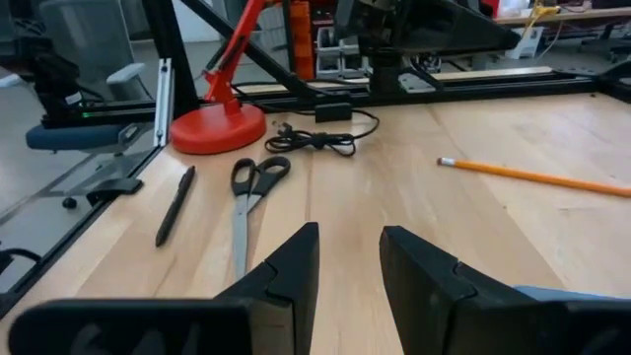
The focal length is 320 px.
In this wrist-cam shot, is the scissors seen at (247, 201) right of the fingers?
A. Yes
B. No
B
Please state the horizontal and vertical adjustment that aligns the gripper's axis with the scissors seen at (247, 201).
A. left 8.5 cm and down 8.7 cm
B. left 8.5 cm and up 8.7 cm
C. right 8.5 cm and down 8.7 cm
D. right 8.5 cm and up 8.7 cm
A
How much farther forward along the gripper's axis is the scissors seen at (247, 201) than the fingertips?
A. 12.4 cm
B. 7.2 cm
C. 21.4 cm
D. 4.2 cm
C
